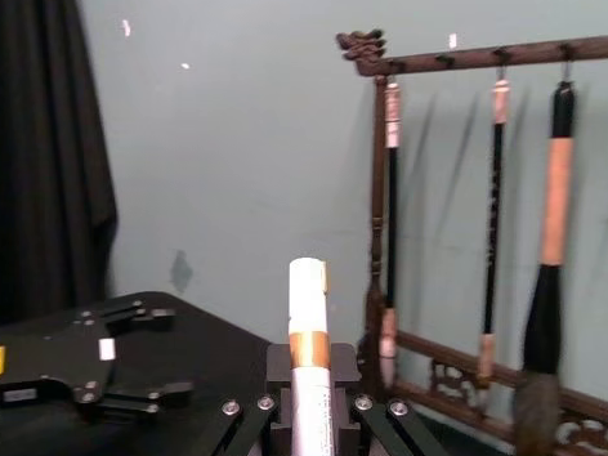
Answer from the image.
Query: The spot at pixel (262, 107) or the marker at (308, 313): which one is farther away from the camera?
Result: The spot at pixel (262, 107), by depth.
Query: what is distance of the spot at pixel (589, 451) to the camera
Give it in centimeters.
Result: That's 35.5 cm.
Query: Report the depth value at the spot at pixel (256, 434). Give it in centimeters.
Result: 13.0 cm.
